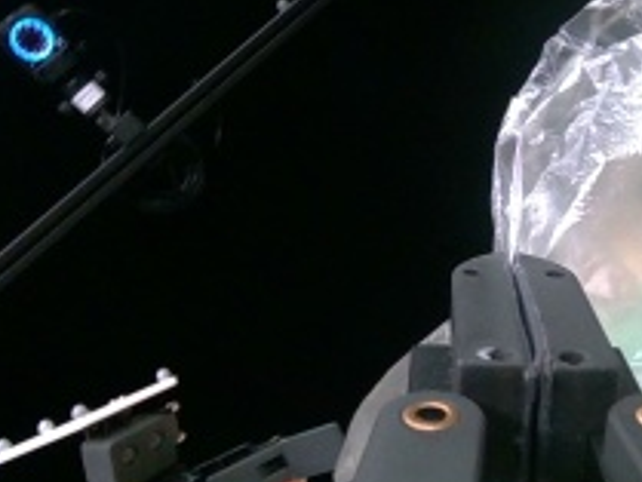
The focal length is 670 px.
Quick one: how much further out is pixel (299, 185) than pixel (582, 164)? It's 0.989 m farther away.
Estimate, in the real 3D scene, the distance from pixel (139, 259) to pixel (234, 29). They're about 0.378 m apart.
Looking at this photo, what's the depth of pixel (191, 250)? About 1.091 m.
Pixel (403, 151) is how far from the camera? That's 1.176 m.
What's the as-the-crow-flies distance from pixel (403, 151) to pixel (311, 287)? Roughly 0.285 m.
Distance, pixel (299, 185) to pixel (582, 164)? About 0.996 m apart.
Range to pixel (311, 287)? Close to 1.156 m.
